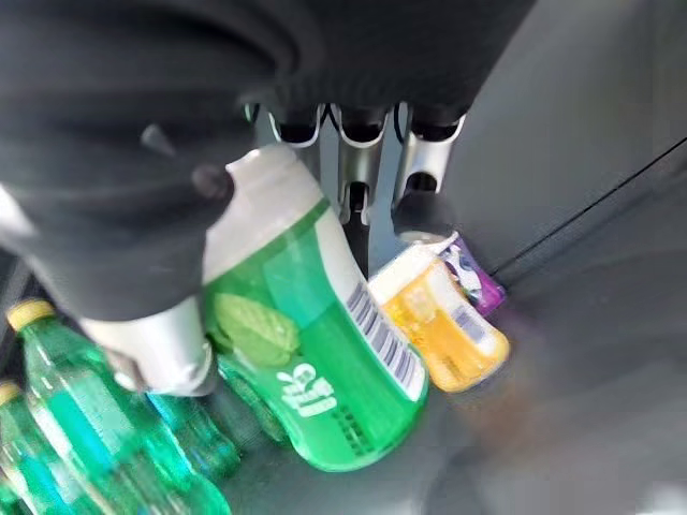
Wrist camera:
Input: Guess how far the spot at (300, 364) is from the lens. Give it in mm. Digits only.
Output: 87
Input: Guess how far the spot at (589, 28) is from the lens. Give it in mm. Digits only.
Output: 288
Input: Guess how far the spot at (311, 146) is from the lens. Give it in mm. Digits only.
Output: 132
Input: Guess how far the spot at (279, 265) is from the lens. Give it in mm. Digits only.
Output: 80
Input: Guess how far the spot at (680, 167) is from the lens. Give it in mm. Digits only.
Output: 299
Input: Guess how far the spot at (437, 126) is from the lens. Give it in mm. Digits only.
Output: 110
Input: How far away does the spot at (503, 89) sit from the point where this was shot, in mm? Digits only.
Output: 324
